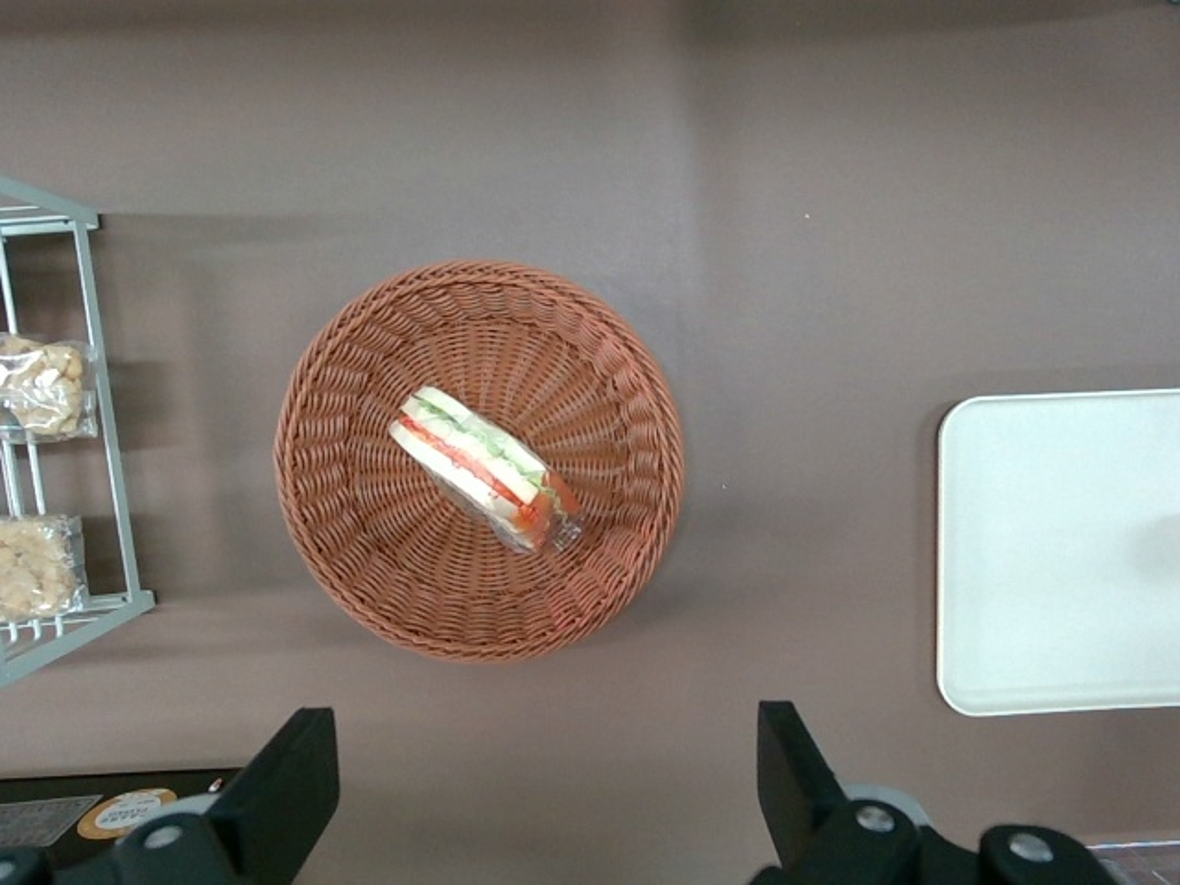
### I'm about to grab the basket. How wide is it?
29.4 centimeters

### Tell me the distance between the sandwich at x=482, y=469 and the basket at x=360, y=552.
15.3 centimeters

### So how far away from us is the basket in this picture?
55.3 centimeters

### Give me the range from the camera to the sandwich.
46.8 centimeters

